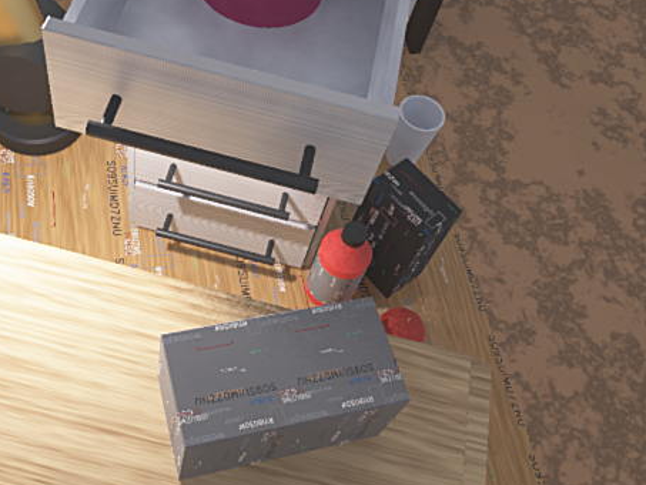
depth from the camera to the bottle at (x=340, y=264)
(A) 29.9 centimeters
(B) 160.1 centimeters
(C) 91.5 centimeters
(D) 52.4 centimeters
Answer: C
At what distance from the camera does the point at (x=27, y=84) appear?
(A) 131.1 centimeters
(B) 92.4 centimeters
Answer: B
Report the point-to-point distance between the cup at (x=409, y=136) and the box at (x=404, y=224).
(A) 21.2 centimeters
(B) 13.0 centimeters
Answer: A
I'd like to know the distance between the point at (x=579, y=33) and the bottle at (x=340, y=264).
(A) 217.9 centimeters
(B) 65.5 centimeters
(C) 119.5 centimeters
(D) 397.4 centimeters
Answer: A
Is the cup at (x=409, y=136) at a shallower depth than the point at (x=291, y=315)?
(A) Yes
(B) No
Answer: B
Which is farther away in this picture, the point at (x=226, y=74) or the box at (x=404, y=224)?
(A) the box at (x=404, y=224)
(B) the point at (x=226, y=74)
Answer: A
